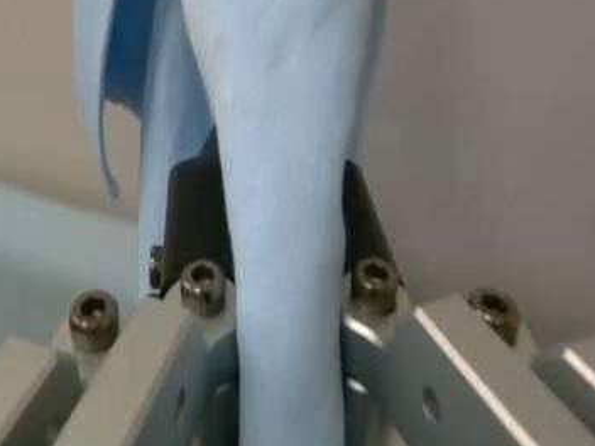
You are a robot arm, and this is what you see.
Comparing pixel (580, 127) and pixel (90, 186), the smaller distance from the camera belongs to pixel (580, 127).
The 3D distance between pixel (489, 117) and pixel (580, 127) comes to 76 mm.
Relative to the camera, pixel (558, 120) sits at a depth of 549 mm.
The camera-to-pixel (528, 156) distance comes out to 571 mm.
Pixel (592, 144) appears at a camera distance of 552 mm.
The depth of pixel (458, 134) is 574 mm.
